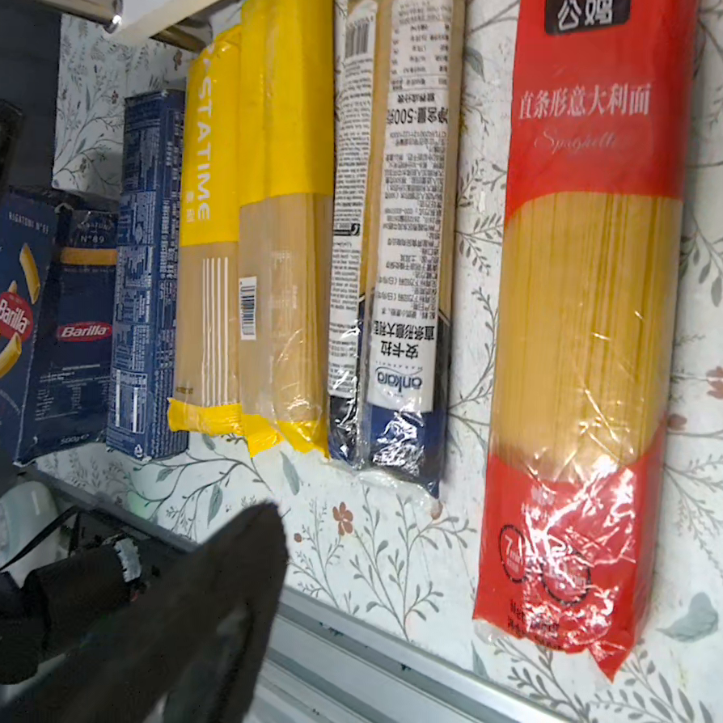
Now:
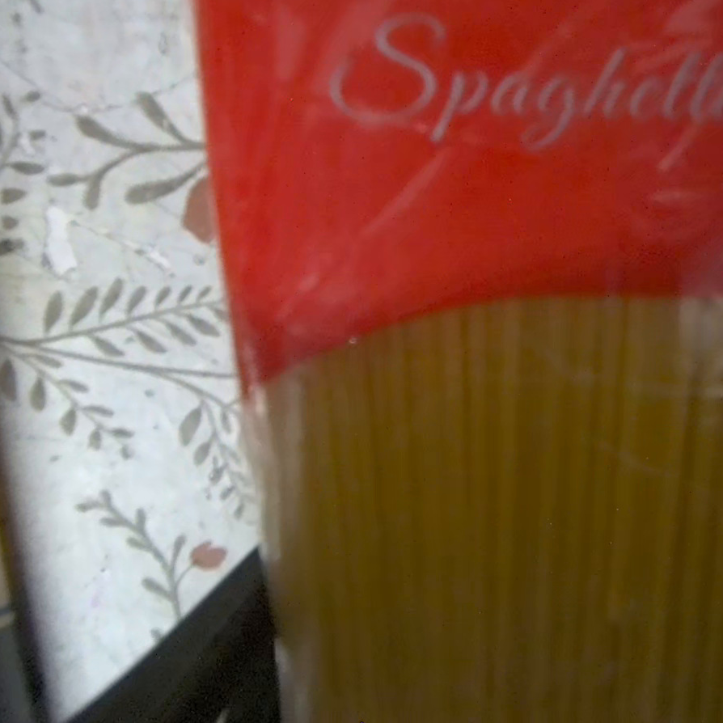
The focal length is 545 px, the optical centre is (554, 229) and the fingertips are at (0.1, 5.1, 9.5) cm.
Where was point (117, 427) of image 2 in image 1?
[486, 264]
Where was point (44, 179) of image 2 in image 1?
[481, 183]
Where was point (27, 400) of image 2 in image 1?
[465, 254]
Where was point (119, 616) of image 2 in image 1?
[476, 337]
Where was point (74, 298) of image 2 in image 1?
[483, 220]
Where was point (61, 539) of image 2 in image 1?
[464, 304]
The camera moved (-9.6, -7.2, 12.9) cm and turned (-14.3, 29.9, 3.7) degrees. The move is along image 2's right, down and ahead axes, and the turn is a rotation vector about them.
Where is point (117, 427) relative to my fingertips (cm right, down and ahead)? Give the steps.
In image 1: (486, 264)
Lens distortion: small
Corrected for the turn = (486, 264) rotated by (14.3, -29.9, -3.7) degrees = (136, 132)
Disparity in y = 132 - 427 = -295 px
Pixels from centre = 132 - 229 = -97 px
Depth = (focal length × move down - pixels from centre × move ahead) / disparity = (545 × (-7.2) - (-97) × 12.9) / (-295) = (-3924 - (-1251.3)) / (-295) = -2672.7 / (-295) = 9.1 cm
Right of the camera ≈ -7.3 cm
Down from the camera ≈ 3.1 cm
Offset = (right, down, depth) - fingertips = (-7.3, 3.1, 9.1) - (0.1, 5.1, 9.5) = (-7.4, -2.0, -0.4) cm
If I closed now, would that point be between the fingertips? no
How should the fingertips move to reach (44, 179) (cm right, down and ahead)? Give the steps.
In image 1: (481, 183)
Lens distortion: small
Corrected for the turn = (481, 183) rotated by (14.3, -29.9, -3.7) degrees = (107, 23)
Disparity in y = 23 - 179 = -156 px
Pixels from centre = 23 - 229 = -206 px
Depth = (focal length × move down - pixels from centre × move ahead) / disparity = (545 × (-7.2) - (-206) × 12.9) / (-156) = (-3924 - (-2657.4)) / (-156) = -1266.6 / (-156) = 8.1 cm
Right of the camera = (x - centre x) × depth / focal length = (44 - 554) × 8.1 / 545 = -7.6 cm
Down from the camera = (y - centre y) × depth / focal length = (179 - 229) × 8.1 / 545 = -0.7 cm
Offset = (right, down, depth) - fingertips = (-7.6, -0.7, 8.1) - (0.1, 5.1, 9.5) = (-7.7, -5.8, -1.4) cm
If I closed now, would that point be between the fingertips? no
